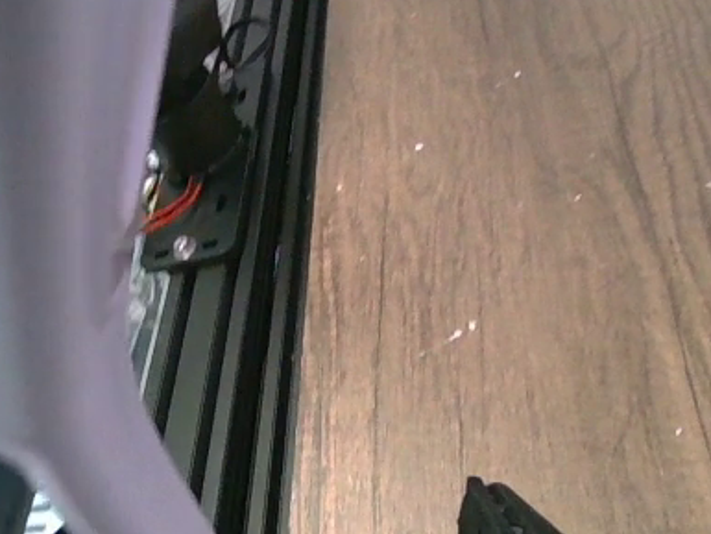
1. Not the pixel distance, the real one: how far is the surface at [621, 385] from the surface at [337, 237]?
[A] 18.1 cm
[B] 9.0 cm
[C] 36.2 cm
A
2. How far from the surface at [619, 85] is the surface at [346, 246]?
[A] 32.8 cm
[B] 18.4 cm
B
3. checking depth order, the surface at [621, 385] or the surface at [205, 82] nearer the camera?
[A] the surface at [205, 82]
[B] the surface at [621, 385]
B
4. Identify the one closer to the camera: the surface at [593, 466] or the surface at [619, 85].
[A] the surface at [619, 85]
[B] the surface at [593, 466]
B
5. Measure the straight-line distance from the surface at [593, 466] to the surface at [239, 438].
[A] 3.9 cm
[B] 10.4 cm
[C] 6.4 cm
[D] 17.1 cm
D
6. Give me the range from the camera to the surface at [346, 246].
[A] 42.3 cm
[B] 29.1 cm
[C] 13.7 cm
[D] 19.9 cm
A
